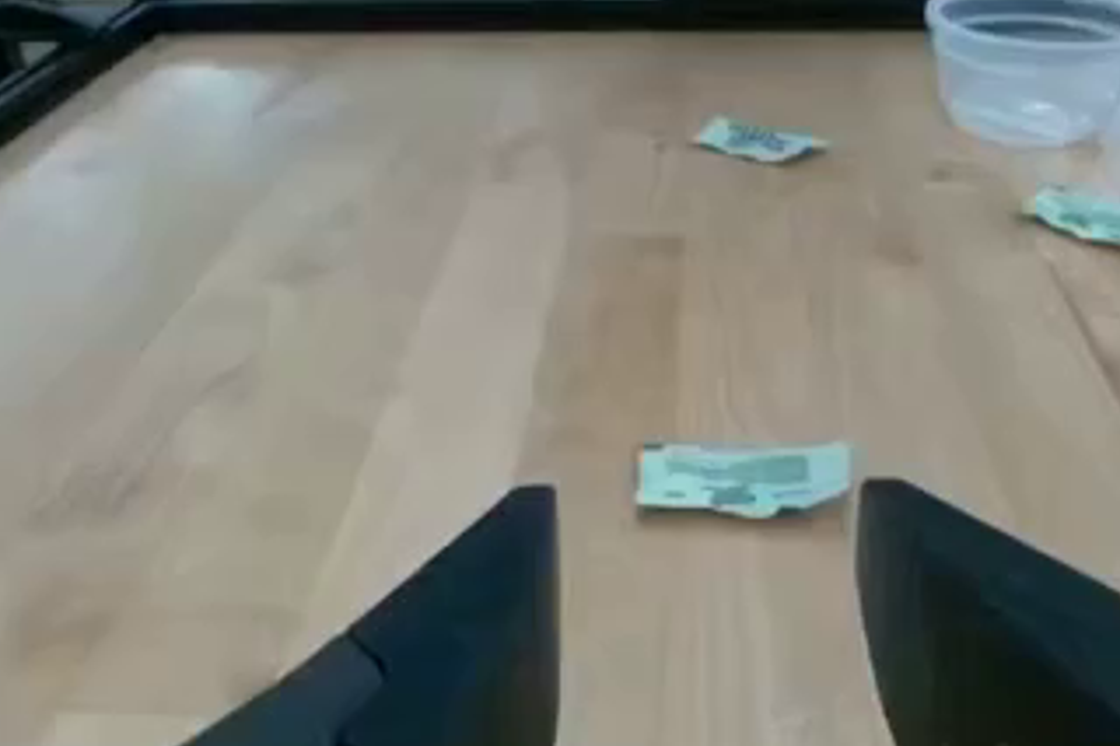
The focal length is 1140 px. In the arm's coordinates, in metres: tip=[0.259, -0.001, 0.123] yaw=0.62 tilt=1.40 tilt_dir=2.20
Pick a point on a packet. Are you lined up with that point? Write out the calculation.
Packet: at (747, 481)
Spot straight below the gripper: below the picture
Offset right in the picture ≈ 0.030 m
Offset up in the picture ≈ 0.175 m
Picture right, in the arm's axes = (cos(yaw), sin(yaw)) = (cos(0.62), sin(0.62)) = (0.814, 0.581)
Picture up, in the arm's axes = (-sin(yaw), cos(yaw)) = (-0.581, 0.814)
Move = offset right × picture right + offset up × picture up = 0.030 × (0.814, 0.581) + 0.175 × (-0.581, 0.814) = (-0.077, 0.160) m
New position = tip + move = (0.259, -0.001) + (-0.077, 0.160) = (0.182, 0.159) m
Distance to move = √((-0.077)² + 0.160²) = 0.178 m
Lined up (within 0.02 m)? 0.178 ≥ 0.02, so no
